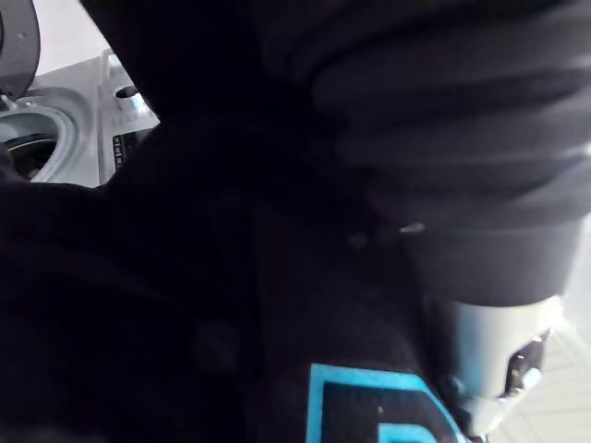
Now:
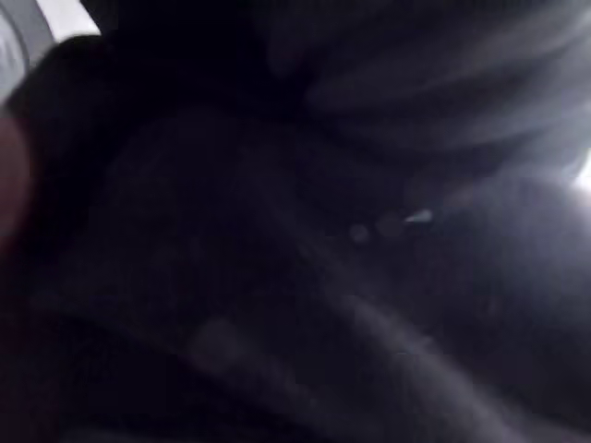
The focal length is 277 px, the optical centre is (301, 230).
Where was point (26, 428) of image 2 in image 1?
on the gripper
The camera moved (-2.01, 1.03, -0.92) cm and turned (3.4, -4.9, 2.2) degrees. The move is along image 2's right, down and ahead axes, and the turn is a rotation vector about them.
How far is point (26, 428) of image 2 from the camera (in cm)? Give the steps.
Same point in image 1: it moves with the camera, so can't triangulate
Estimated depth ≈ 4.0 cm
